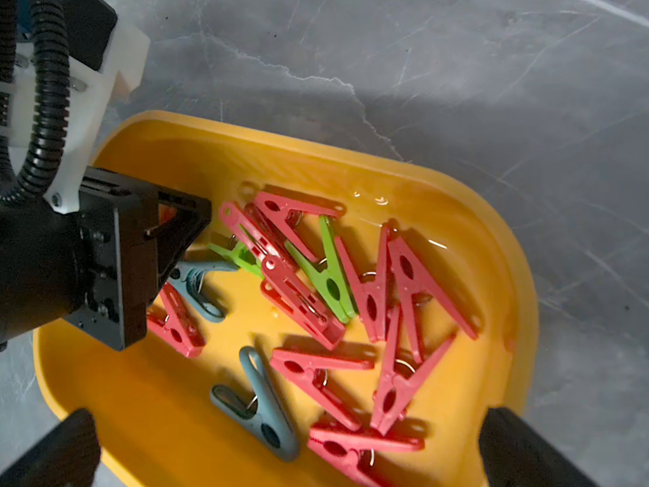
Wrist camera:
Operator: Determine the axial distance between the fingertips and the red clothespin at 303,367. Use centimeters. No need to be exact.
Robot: I'd say 9 cm.
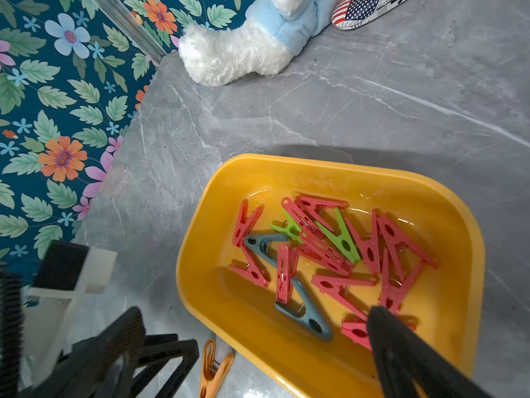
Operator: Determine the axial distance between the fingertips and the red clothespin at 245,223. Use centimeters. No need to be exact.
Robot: I'd say 18 cm.
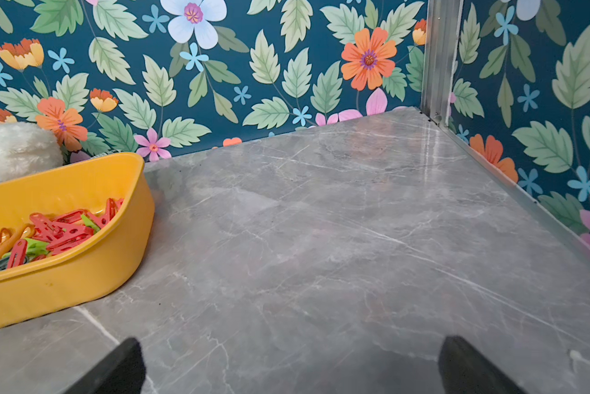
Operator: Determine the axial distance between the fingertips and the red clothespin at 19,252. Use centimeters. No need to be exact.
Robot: I'd say 19 cm.
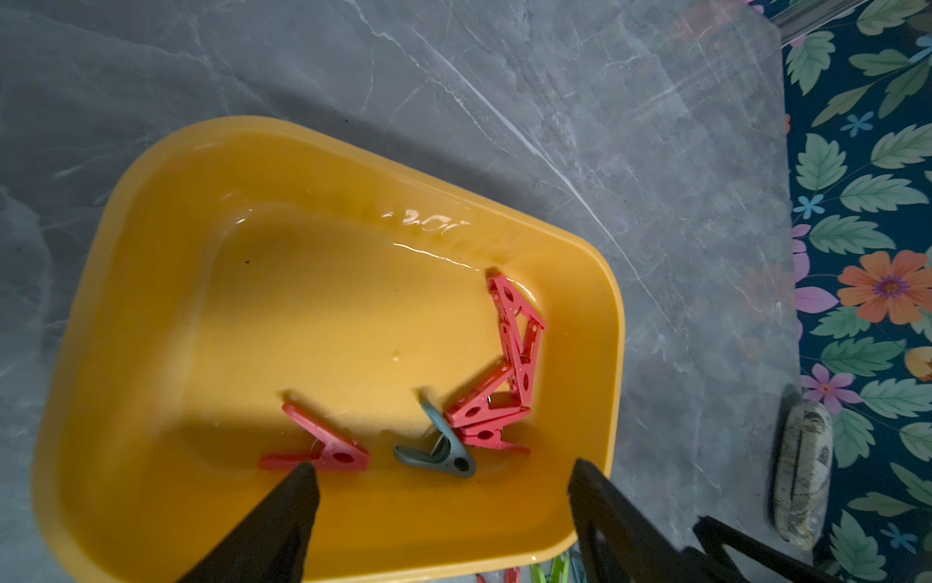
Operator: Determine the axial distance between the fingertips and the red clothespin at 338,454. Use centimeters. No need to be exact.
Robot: I'd say 6 cm.
